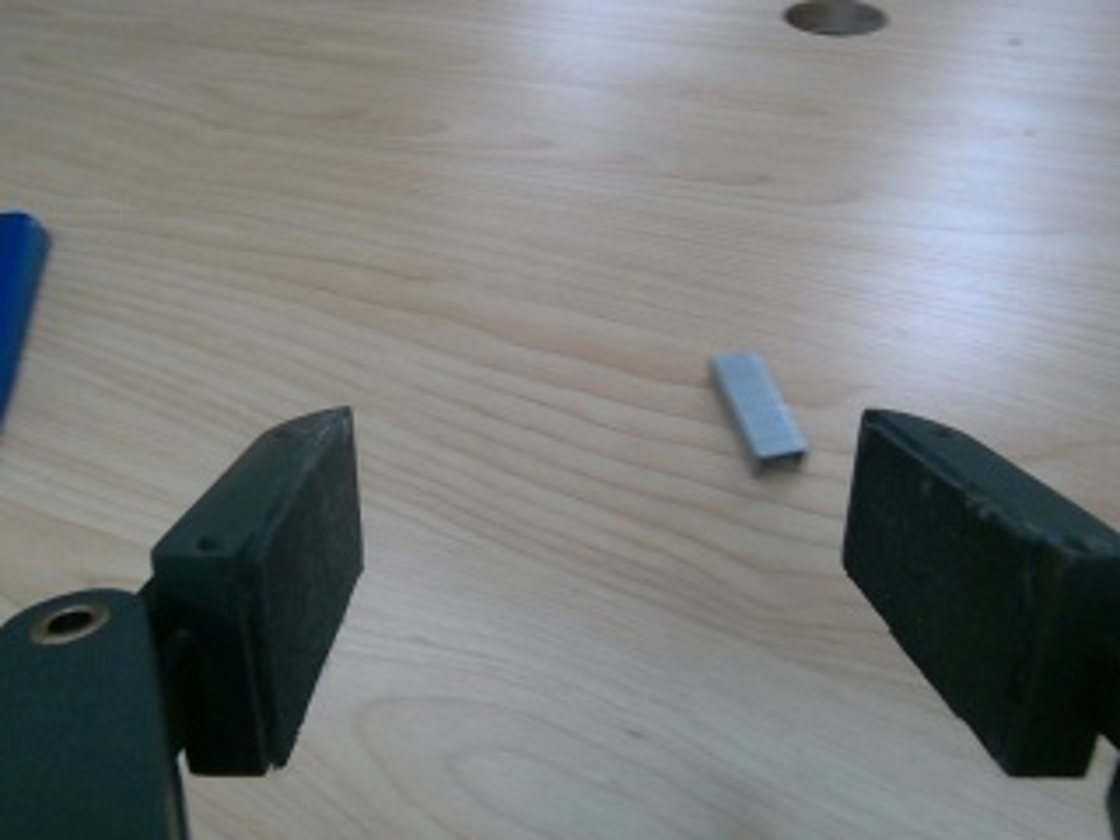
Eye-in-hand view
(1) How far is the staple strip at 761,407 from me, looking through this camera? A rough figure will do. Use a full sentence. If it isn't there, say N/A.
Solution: From where the picture was taken, the staple strip at 761,407 is about 19 cm away.
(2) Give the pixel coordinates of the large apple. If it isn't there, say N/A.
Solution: N/A
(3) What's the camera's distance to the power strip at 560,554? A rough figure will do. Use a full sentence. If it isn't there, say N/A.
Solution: N/A
